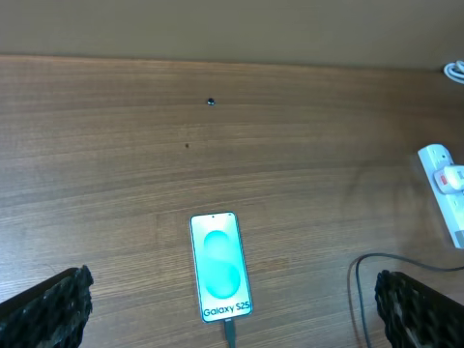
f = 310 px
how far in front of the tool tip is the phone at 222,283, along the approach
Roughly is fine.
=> approx. 25 centimeters
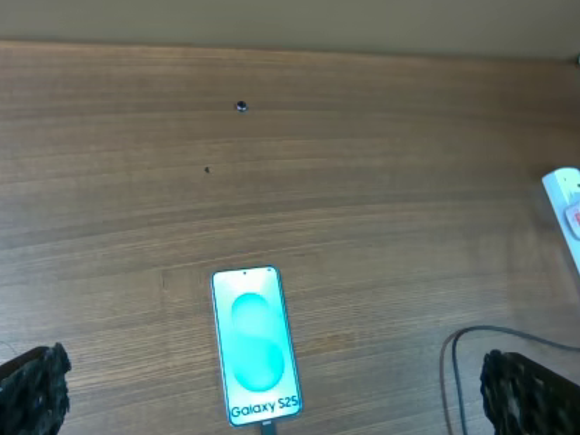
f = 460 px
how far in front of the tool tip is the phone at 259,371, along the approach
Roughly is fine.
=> approx. 25 centimeters
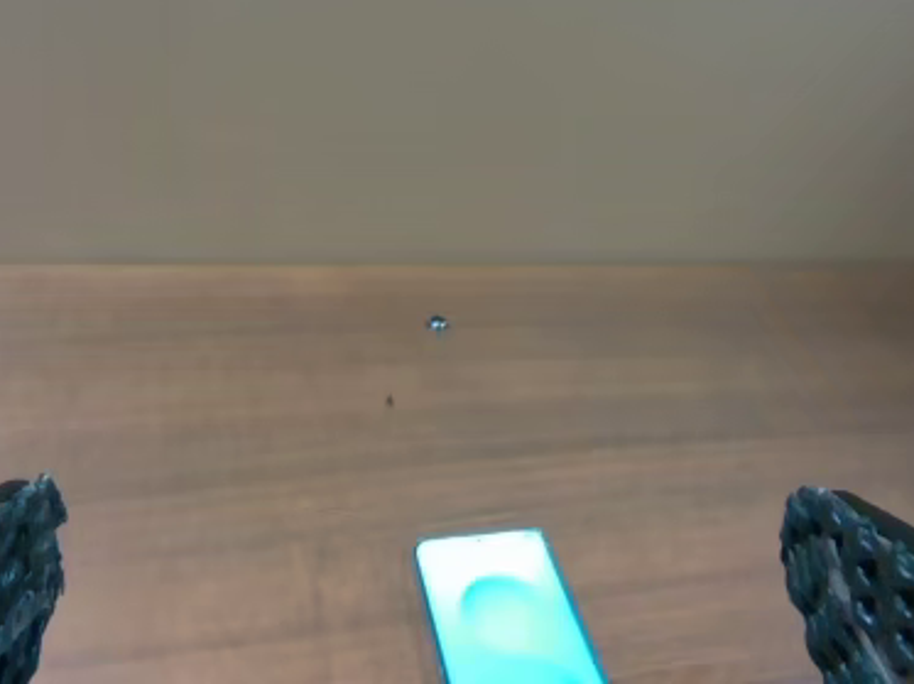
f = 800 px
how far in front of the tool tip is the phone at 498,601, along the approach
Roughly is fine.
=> approx. 19 centimeters
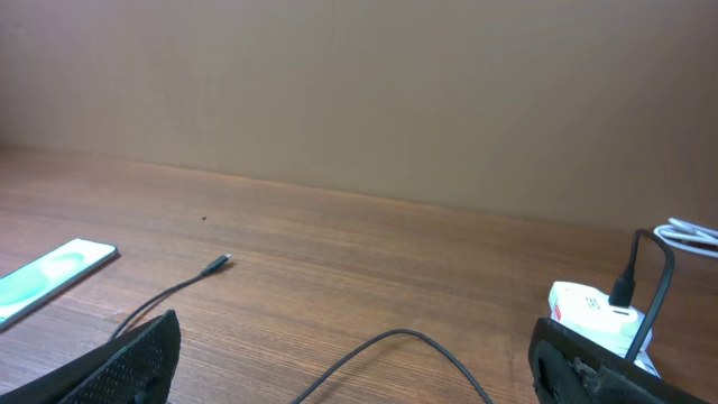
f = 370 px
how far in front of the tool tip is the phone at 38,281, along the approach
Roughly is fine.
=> approx. 24 centimeters
